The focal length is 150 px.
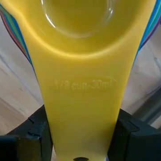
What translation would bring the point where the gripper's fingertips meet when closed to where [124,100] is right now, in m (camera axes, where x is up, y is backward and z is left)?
(-0.014, -0.137, -0.074)

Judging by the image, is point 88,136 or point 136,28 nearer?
point 136,28

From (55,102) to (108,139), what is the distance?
0.036 metres

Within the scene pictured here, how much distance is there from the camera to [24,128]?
0.061 metres

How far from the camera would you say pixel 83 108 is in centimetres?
7.1

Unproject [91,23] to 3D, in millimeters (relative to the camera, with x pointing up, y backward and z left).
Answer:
(25, -65, -5)

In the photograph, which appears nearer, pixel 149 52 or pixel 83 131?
pixel 83 131

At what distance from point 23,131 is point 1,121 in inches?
8.08

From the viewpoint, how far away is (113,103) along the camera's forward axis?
7.1cm

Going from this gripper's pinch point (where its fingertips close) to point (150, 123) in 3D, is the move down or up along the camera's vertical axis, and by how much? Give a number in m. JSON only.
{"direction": "down", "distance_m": 0.048}

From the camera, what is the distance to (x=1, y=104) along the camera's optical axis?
221mm

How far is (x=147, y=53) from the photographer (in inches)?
9.25

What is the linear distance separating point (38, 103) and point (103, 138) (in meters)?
0.167

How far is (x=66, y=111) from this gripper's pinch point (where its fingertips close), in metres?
0.038

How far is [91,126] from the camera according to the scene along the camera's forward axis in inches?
3.05

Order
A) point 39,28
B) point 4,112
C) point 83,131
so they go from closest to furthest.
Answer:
point 39,28 < point 83,131 < point 4,112

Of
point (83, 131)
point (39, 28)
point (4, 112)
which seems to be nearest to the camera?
point (39, 28)

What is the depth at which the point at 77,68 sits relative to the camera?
60mm

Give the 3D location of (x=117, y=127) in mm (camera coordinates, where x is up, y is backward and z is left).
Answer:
(-23, -73, -18)

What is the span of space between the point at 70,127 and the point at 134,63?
0.188 meters

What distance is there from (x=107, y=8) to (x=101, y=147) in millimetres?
74

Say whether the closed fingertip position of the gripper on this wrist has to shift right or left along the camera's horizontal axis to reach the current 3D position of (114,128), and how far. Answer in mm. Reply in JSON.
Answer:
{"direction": "right", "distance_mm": 20}

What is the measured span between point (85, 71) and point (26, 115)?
0.663 ft

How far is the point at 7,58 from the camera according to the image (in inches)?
8.18

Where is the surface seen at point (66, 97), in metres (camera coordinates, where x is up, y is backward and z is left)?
(-0.008, -0.067, 0.006)

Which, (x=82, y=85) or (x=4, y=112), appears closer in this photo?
(x=82, y=85)

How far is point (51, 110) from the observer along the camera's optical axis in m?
0.070
